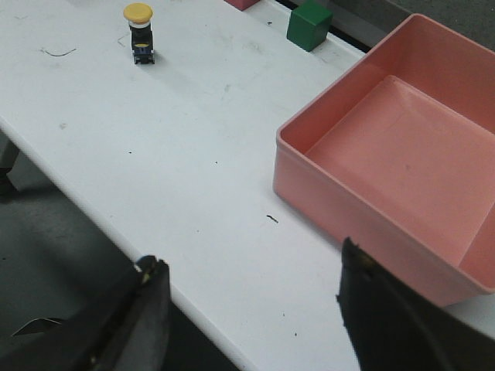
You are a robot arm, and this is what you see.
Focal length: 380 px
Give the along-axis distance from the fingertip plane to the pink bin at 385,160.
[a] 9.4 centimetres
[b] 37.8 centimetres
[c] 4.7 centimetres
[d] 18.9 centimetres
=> [b]
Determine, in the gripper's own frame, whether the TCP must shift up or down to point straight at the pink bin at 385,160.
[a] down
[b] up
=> [a]
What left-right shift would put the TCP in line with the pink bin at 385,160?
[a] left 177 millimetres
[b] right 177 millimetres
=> [b]
